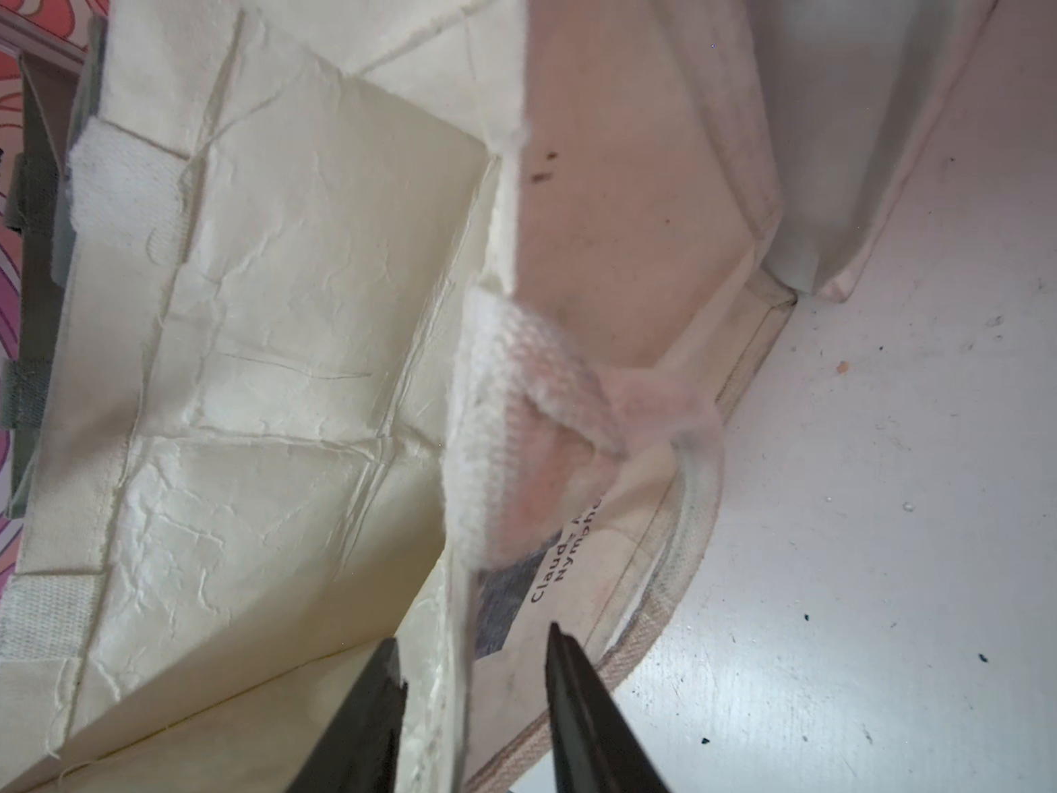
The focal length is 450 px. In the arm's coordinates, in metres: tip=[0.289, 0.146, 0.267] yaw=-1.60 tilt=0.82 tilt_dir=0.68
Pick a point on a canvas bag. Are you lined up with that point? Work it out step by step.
Canvas bag: pixel (379, 195)
Spot straight below the gripper: (484, 662)
Gap right in the picture ~ -0.088 m
Gap up in the picture ~ 0.148 m
Picture right, in the arm's axes = (cos(yaw), sin(yaw)) = (cos(-1.60), sin(-1.60)) = (-0.029, -1.000)
Picture up, in the arm's axes = (-sin(yaw), cos(yaw)) = (1.000, -0.029)
Move = gap right * picture right + gap up * picture up = -0.088 * (-0.029, -1.000) + 0.148 * (1.000, -0.029) = (0.151, 0.084) m
New position = tip + move = (0.289, 0.146) + (0.151, 0.084) = (0.440, 0.230) m
Length of the move = sqrt(0.151**2 + 0.084**2) = 0.173 m
Lined up (within 0.02 m)? 0.173 >= 0.02, so no
